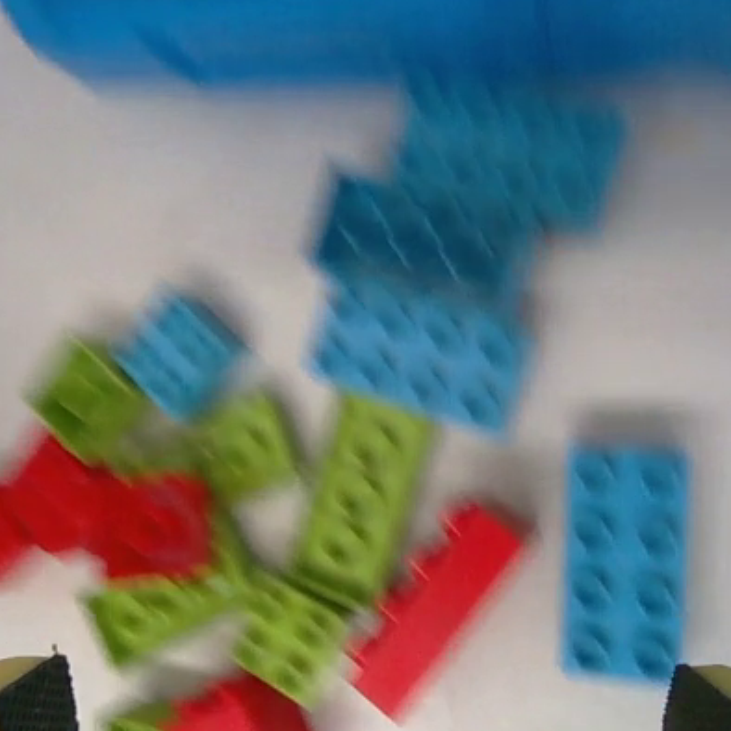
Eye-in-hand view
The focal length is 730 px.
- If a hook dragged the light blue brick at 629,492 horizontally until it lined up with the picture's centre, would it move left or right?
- Left
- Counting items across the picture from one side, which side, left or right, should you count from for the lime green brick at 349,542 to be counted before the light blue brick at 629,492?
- Left
